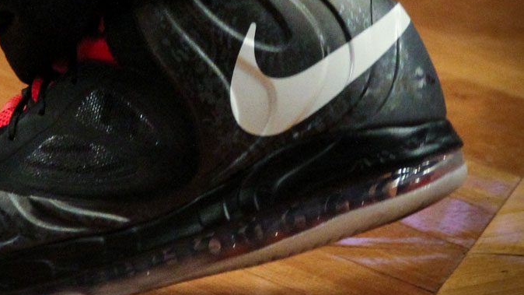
1. is the camera less than 18 inches away from the translucent outsole at (168, 258)
Reply YES or NO.
NO
2. I need to know: is the white nike swoosh at (309, 83) over 10 inches from the camera? Reply YES or NO.
YES
3. please estimate depth for the black sneaker at (149, 153)
I need it in inches.
27.9 inches or so.
4. The white nike swoosh at (309, 83) from the translucent outsole at (168, 258), distance, in inches?
Approximately 4.1 inches.
5. Tell me if the spot at pixel (297, 1) is beyond 10 inches from the camera. Reply YES or NO.
YES
6. How far is the spot at pixel (253, 249) from me, looking through this camera, in inches?
That's 27.8 inches.
7. How much distance separates the camera from the spot at pixel (277, 292), in inches?
29.7 inches, roughly.
